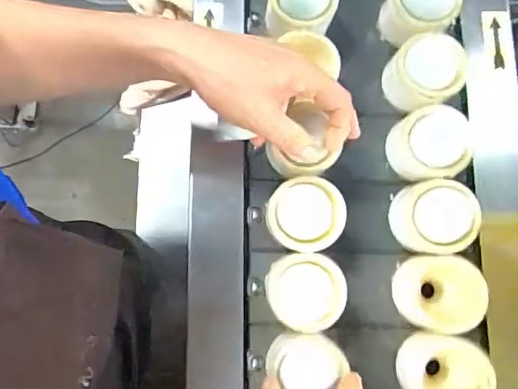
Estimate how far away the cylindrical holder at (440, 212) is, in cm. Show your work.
Endpoints: (388, 216), (481, 216)
Real size ≈ 7.8 cm
Size in the image = 481 - 388 = 93 px
Focal length ≈ 520 px
Depth = focal length * real size / size in the image = 520 * 7.8 / 93 = 43.6 cm
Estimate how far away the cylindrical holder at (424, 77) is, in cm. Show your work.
Endpoints: (382, 73), (466, 73)
Real size ≈ 7.5 cm
Size in the image = 466 - 382 = 84 px
Depth = focal length * real size / size in the image = 520 * 7.5 / 84 = 46.4 cm
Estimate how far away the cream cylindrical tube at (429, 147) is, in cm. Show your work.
Endpoints: (385, 142), (473, 142)
Real size ≈ 7.6 cm
Size in the image = 473 - 385 = 88 px
Depth = focal length * real size / size in the image = 520 * 7.6 / 88 = 44.9 cm
